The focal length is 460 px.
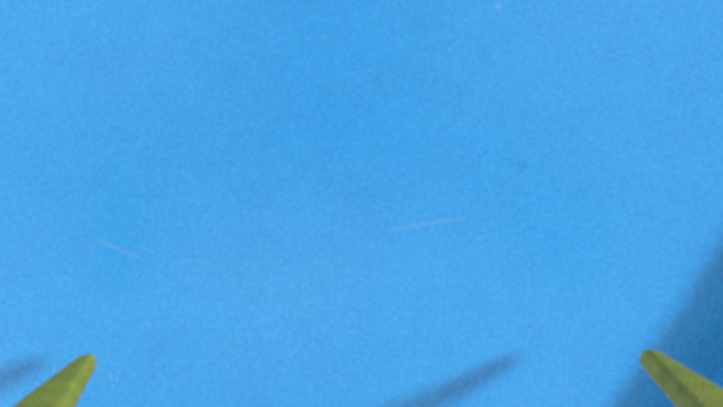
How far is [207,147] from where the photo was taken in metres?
0.076

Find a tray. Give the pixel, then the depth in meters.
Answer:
[303, 172], 0.080 meters

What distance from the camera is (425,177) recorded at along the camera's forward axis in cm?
8.3

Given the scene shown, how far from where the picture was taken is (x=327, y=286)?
0.093m

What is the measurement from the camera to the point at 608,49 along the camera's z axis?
0.076 meters

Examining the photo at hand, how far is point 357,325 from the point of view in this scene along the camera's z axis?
0.323ft

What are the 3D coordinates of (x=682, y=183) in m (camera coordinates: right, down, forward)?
(0.057, -0.004, 0.089)

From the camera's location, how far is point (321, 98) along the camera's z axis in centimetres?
7.4

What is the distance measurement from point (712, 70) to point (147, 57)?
0.294 feet

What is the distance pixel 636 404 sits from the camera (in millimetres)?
118

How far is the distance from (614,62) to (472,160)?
0.026 meters

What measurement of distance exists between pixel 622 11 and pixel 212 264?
8.1 centimetres

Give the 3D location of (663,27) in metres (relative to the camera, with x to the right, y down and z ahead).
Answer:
(0.046, -0.027, 0.075)

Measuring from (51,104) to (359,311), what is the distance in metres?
0.069

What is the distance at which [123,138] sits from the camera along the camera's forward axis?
73 mm
